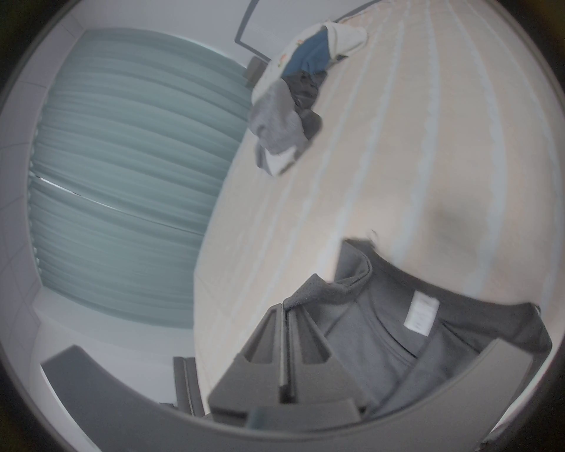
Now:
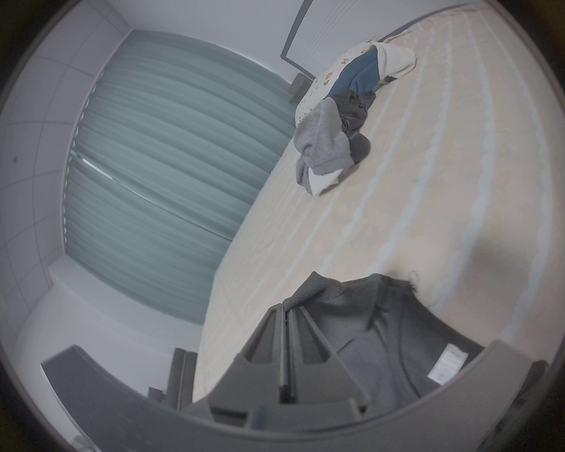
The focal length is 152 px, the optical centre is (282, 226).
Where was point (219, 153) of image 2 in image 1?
[177, 148]
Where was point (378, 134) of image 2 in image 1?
[328, 110]
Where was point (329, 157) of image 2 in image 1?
[282, 136]
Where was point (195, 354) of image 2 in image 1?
[193, 358]
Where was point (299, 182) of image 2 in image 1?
[259, 165]
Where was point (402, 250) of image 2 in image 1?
[357, 213]
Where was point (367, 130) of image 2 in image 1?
[318, 107]
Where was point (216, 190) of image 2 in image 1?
[180, 187]
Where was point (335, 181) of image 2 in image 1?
[292, 159]
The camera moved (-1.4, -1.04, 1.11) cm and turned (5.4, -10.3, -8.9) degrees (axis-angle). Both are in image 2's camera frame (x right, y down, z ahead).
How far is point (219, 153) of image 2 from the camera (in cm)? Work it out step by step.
In image 1: (177, 148)
Lens distortion: too large to triangulate
Estimated depth ≈ 130.8 cm
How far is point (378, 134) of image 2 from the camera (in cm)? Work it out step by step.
In image 1: (328, 110)
Lens distortion: too large to triangulate
Estimated depth ≈ 24.7 cm
